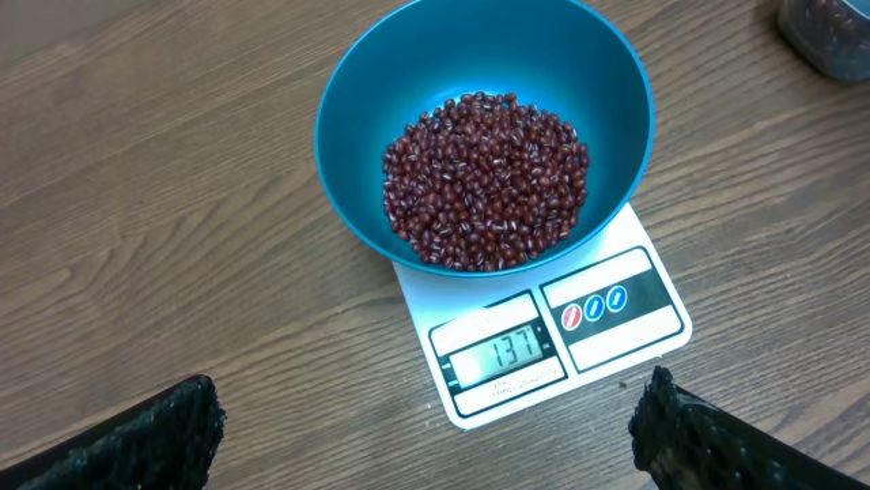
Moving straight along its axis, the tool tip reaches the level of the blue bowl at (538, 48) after 217 mm.
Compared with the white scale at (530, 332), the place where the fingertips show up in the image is lower.
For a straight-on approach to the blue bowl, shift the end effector 61 mm to the right and 63 mm up.
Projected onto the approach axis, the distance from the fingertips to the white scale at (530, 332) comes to 144 mm.
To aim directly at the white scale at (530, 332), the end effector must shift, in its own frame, down.
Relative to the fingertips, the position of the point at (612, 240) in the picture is higher.
